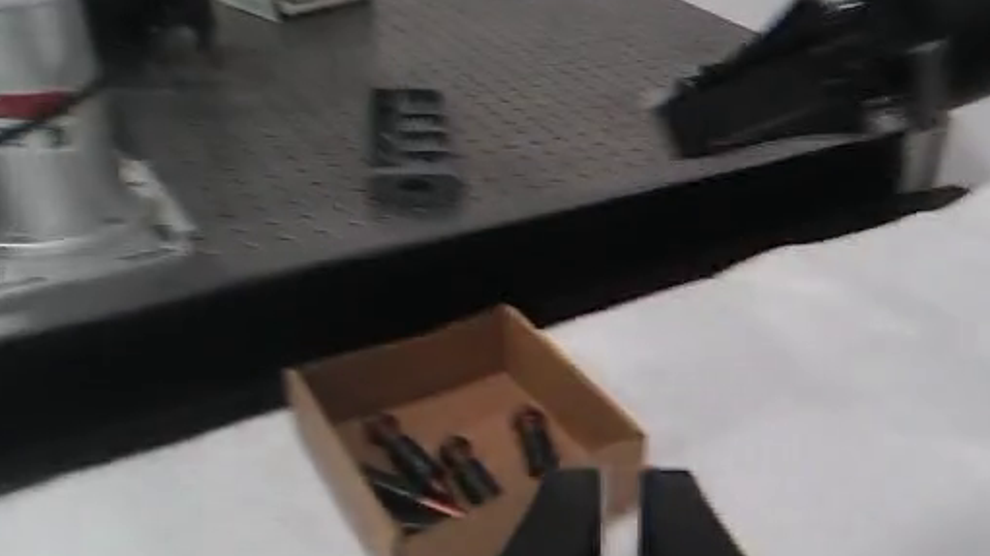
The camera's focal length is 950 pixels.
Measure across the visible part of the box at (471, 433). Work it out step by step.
Real size ≈ 15.4 cm
Edge pixels: (336, 498), (588, 379)
Size in the image = sqrt((588 - 336)^2 + (498 - 379)^2) = 279 px
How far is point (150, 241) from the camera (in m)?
0.626
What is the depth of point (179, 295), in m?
0.594
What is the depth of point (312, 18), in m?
1.070
